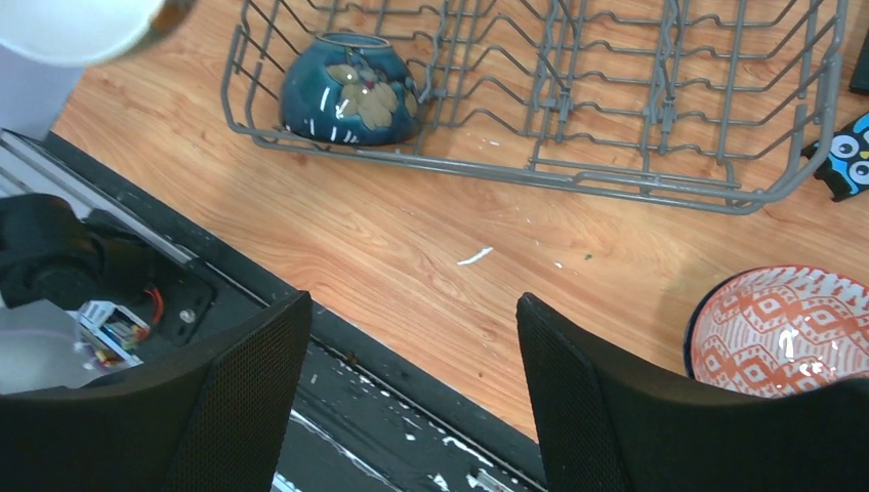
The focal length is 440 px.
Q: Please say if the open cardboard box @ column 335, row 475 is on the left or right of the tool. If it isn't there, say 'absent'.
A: absent
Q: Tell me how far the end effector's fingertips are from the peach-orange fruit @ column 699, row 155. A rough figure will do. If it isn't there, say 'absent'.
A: absent
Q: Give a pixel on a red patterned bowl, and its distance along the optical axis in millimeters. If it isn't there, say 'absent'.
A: column 783, row 332, 306 millimeters
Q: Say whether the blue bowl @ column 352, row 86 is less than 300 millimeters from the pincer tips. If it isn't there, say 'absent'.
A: Yes.
